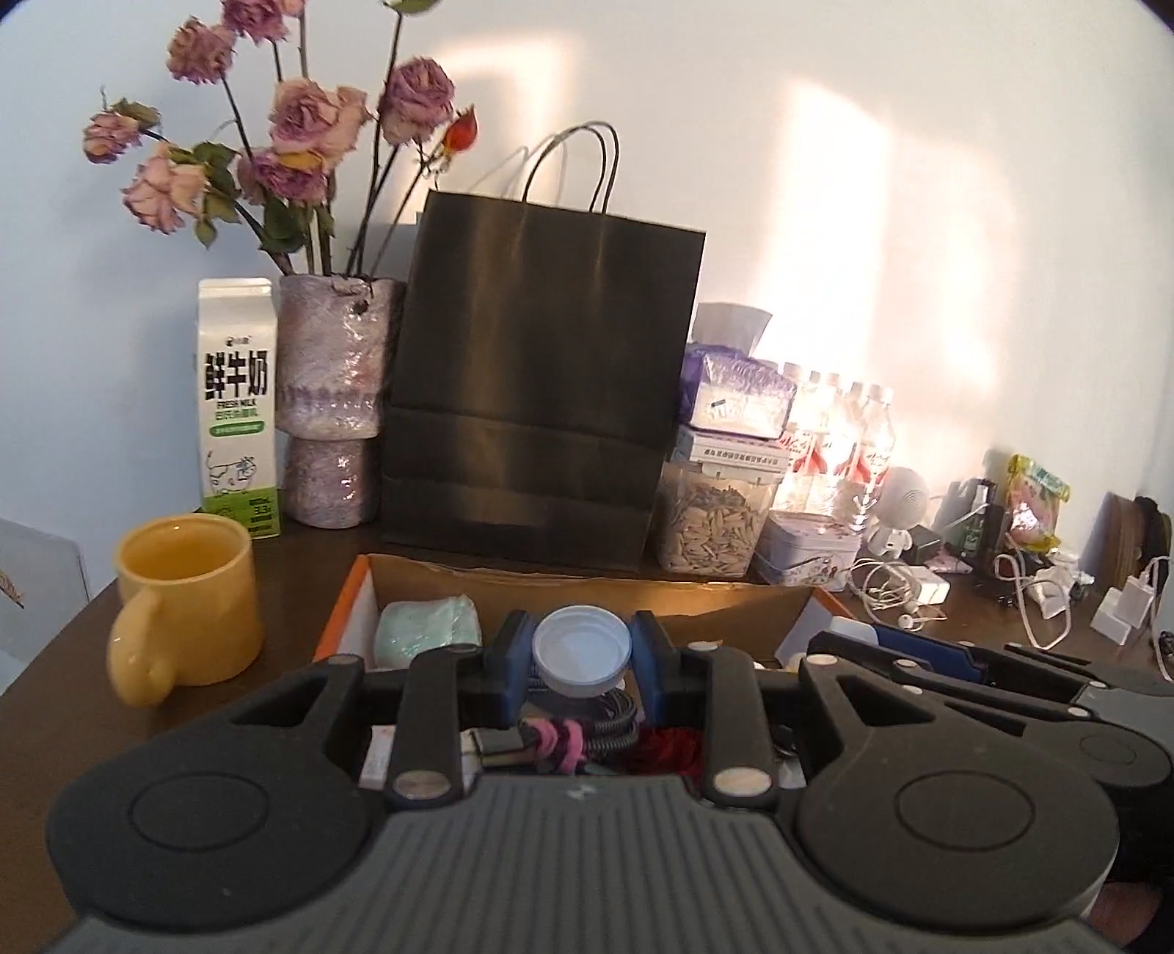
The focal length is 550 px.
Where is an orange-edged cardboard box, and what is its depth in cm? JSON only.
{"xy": [752, 617], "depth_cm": 38.2}
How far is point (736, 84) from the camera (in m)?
0.484
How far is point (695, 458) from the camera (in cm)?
45.7
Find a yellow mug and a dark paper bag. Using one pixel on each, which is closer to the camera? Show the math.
Yellow mug: pixel (189, 621), depth ~ 24.1 cm
Dark paper bag: pixel (532, 402), depth ~ 47.8 cm
Depths: 24.1 < 47.8
Closer to the camera: yellow mug
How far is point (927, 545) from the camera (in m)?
0.647
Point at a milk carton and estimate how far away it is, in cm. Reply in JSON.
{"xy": [238, 319], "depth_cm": 37.1}
